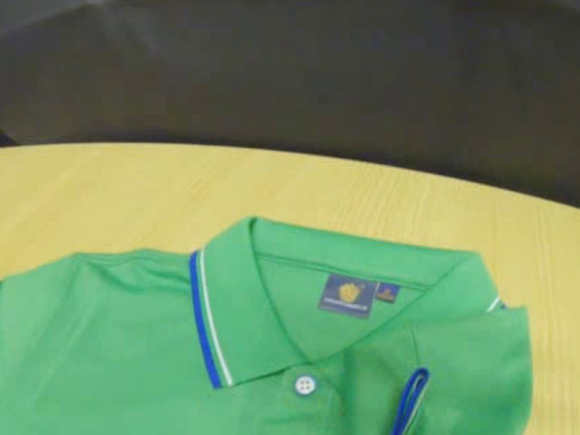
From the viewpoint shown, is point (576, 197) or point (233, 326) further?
point (576, 197)

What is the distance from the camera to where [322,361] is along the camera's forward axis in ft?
0.628

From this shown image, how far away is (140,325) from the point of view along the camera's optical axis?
21.9 cm

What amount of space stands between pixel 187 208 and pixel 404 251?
158 mm

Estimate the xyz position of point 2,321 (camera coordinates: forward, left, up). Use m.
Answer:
(0.228, 0.189, -0.057)

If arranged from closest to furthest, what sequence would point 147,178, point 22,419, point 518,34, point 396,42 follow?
1. point 22,419
2. point 518,34
3. point 396,42
4. point 147,178

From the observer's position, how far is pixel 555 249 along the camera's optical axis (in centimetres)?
26.7

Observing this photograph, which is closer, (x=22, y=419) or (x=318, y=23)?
(x=22, y=419)

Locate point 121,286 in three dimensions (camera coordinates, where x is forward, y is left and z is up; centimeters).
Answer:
(24.5, 10.2, -4.1)

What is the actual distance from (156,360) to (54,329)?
77 millimetres

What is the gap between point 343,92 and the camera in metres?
0.331

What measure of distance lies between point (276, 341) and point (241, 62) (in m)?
0.256

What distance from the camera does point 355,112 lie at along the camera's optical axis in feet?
1.115

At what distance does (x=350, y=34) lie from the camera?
0.971 ft

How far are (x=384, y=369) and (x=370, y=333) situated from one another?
3.0cm

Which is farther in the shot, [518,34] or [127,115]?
[127,115]

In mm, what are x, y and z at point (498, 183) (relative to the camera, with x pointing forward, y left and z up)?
(336, -171, 40)

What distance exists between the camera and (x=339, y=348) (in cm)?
20.1

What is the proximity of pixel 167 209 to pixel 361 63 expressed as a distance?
0.610 feet

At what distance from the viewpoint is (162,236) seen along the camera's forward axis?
287mm

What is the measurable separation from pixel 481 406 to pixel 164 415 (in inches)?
5.68

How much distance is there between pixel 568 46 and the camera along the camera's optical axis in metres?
0.237

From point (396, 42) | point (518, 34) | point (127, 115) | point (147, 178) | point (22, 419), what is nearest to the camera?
point (22, 419)
